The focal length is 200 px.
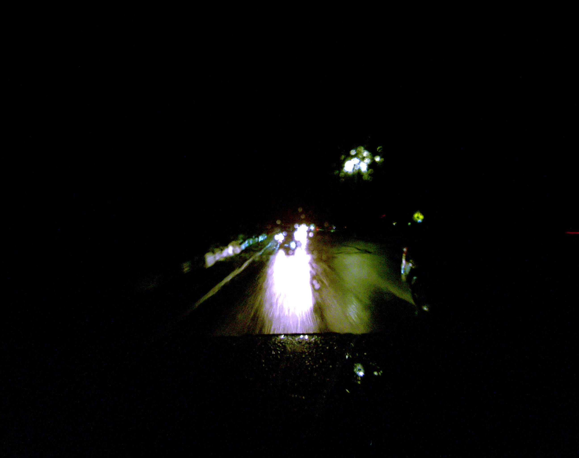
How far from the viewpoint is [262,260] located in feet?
34.2

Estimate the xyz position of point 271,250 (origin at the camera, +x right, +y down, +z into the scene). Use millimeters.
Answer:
(-1361, 1392, 14534)

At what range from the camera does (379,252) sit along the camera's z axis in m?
12.1

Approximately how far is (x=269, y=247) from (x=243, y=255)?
6467 millimetres

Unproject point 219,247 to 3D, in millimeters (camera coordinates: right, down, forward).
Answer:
(-2916, 647, 8375)

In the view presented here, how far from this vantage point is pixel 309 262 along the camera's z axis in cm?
963

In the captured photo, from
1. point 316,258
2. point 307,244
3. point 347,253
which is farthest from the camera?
point 307,244

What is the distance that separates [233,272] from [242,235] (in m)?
5.62

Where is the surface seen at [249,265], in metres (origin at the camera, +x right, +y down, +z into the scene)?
(-1.84, 1.53, 9.17)

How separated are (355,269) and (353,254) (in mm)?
4307

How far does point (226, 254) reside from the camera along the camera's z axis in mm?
8880

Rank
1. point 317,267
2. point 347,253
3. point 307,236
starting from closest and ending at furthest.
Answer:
point 317,267, point 347,253, point 307,236

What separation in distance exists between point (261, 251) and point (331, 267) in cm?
603

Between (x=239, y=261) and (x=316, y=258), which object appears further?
(x=316, y=258)

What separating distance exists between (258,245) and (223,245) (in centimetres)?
627

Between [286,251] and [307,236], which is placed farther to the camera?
[307,236]

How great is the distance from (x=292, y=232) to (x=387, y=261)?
855 cm

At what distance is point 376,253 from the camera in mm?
11729

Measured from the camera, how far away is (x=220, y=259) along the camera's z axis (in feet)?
26.6

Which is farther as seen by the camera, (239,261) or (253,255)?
(253,255)

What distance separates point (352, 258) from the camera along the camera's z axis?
10.3m

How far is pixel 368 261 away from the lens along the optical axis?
9.53m

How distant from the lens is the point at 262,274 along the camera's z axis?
7.42 meters
